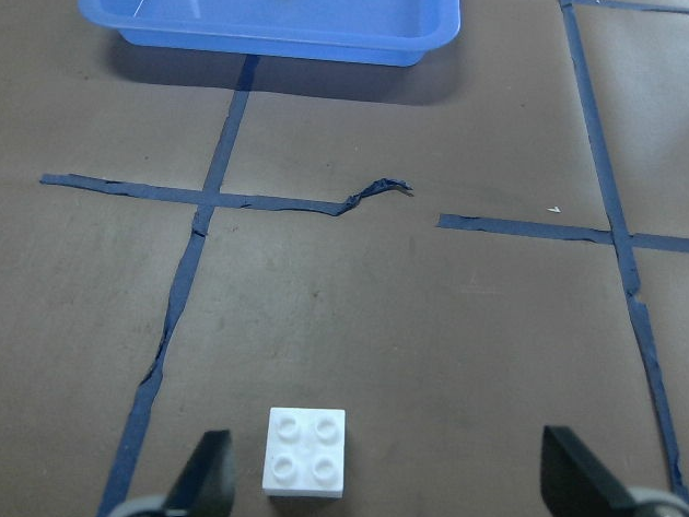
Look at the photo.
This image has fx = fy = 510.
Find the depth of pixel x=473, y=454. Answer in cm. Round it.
Close to 23 centimeters.

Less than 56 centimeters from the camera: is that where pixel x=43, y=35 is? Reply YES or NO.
YES

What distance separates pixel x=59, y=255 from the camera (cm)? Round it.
Depth: 28 centimeters.

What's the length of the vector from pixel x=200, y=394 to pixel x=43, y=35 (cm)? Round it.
It's about 31 centimeters.

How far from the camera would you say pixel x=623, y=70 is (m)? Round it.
It's 0.37 meters away.

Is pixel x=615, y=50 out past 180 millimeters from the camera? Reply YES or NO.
YES

